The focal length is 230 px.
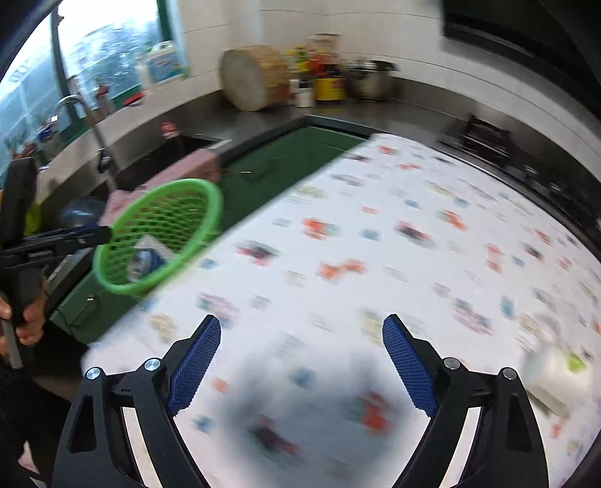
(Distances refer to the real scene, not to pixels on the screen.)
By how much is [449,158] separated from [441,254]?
0.32 m

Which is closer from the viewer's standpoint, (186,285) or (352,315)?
(352,315)

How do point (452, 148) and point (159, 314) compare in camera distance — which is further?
point (452, 148)

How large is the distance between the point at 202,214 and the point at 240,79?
2.173ft

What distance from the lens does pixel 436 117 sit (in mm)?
675

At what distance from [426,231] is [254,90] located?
79.9 cm

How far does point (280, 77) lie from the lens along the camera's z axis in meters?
0.63

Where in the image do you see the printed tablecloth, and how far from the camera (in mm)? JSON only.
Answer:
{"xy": [376, 244], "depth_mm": 275}

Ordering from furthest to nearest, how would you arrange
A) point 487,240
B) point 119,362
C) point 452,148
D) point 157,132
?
point 157,132 > point 452,148 > point 487,240 > point 119,362

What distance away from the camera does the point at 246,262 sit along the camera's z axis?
0.28 m

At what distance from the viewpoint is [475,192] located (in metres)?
0.33

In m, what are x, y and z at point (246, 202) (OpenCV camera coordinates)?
(-0.171, -0.172, 0.718)

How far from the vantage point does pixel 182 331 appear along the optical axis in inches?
8.81

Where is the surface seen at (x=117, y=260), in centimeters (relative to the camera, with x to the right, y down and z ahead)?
(-36.5, 1.0, 35.9)

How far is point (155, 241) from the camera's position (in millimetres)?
405

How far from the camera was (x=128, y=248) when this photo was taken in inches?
15.57

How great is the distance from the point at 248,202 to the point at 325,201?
44.2cm

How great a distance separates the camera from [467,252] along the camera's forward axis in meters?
0.25
